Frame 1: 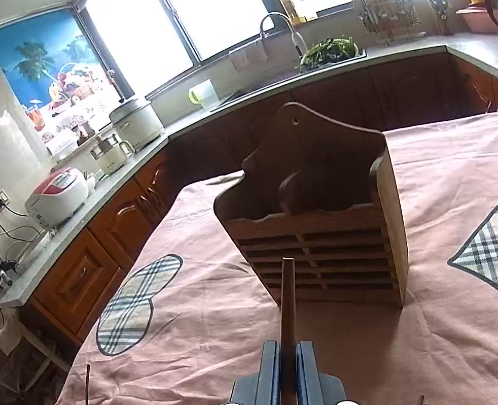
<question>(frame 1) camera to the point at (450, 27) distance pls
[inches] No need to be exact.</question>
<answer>Looks like 47 inches.</answer>
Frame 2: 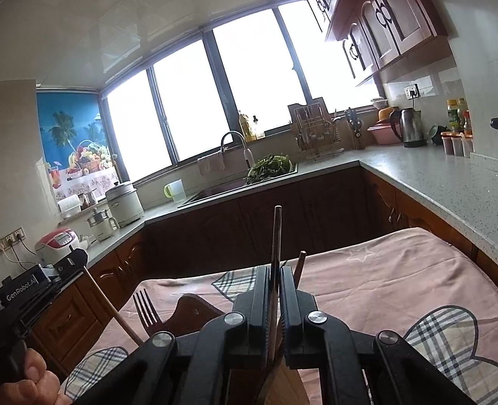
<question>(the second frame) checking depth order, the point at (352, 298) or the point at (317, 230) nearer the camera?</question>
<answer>Closer: the point at (352, 298)</answer>
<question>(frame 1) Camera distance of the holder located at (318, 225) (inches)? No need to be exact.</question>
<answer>The holder located at (318, 225) sits about 9 inches away.</answer>
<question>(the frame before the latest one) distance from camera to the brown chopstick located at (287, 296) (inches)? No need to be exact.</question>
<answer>5 inches or so.</answer>
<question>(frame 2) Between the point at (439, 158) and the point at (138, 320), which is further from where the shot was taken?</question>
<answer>The point at (439, 158) is farther.</answer>
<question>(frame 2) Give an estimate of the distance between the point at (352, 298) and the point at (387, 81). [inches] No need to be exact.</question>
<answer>It comes to 71 inches.</answer>
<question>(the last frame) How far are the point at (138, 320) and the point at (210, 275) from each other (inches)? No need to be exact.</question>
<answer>Close to 9 inches.</answer>
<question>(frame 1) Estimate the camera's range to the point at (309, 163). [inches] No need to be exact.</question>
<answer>Maybe 11 inches.</answer>
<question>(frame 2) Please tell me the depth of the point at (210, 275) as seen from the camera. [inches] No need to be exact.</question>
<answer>I'd estimate 23 inches.</answer>
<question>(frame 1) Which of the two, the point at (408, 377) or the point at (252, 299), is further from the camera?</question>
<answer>The point at (252, 299) is further.</answer>
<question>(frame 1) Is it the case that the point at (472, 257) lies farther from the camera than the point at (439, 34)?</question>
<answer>no</answer>
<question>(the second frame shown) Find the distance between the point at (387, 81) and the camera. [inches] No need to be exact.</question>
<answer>About 56 inches from the camera.</answer>
